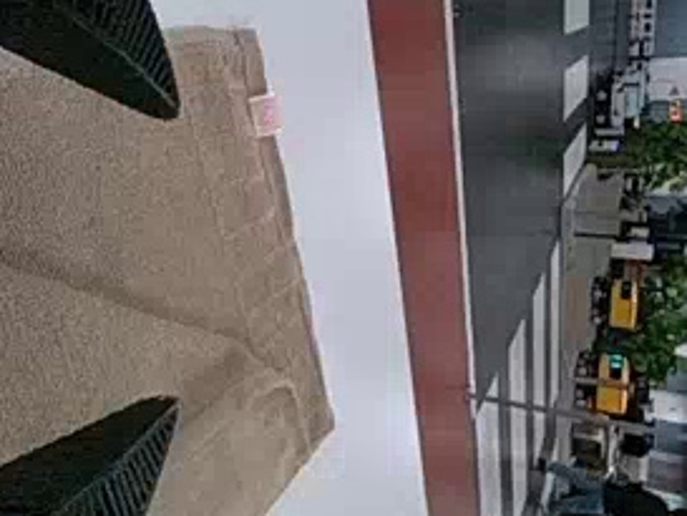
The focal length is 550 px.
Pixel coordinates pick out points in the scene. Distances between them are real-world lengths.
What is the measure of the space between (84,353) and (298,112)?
0.237 meters

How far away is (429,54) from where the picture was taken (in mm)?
2674

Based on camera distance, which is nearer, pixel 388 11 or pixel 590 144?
pixel 388 11

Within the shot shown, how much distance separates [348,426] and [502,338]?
13.159 feet

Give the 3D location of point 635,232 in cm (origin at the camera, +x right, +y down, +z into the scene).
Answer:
(436.8, -37.9, 775.4)

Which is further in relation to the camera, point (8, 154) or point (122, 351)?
point (122, 351)

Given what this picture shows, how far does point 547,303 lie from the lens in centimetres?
581.1

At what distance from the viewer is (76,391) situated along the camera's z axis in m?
0.264

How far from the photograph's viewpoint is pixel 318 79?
1.436 ft

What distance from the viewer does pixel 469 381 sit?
366.4 cm

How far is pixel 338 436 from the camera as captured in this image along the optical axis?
1.668 ft

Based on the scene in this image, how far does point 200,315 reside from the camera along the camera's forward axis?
341 millimetres

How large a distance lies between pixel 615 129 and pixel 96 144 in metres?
9.385

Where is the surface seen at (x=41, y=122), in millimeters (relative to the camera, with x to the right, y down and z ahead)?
(-132, -60, 252)

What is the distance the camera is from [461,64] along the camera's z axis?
3.061m

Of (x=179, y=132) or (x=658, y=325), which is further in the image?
(x=658, y=325)

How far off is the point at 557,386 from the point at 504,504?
7.809 ft

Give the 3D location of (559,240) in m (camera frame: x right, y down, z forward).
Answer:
(2.532, -0.207, 6.155)

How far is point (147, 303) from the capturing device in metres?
0.307

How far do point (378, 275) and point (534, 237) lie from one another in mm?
4880

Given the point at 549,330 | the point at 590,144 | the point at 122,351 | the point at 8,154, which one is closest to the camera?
the point at 8,154

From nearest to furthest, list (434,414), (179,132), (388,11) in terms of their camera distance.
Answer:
(179,132), (388,11), (434,414)

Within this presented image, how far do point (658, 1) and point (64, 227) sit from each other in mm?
13938
